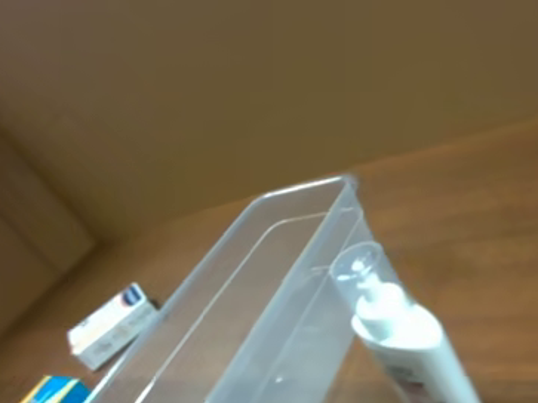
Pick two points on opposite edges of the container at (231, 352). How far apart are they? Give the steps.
Actual size ≈ 15.3 cm
Opposite edges: (160, 317), (323, 399)
Apparent size = sqrt((323 - 160)^2 + (399 - 317)^2) = 182 px
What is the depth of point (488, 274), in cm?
40.4
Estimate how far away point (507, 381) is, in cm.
31.6
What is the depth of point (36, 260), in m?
0.96
